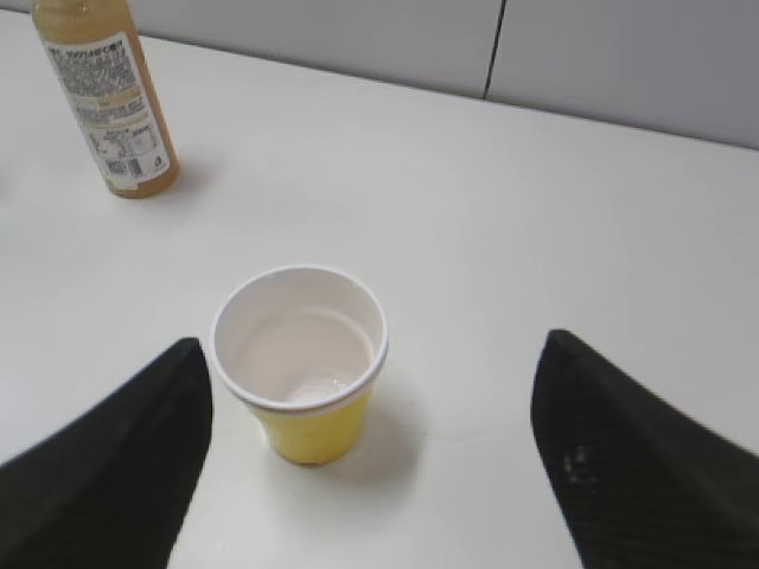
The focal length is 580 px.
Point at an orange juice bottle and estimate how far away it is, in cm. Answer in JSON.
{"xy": [90, 40], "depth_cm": 31.7}
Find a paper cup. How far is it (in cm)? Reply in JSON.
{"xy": [299, 337], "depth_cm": 28.9}
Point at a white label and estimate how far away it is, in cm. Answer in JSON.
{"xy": [99, 74], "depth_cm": 33.1}
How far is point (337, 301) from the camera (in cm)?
26.5
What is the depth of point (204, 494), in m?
0.269
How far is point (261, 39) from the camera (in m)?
0.513
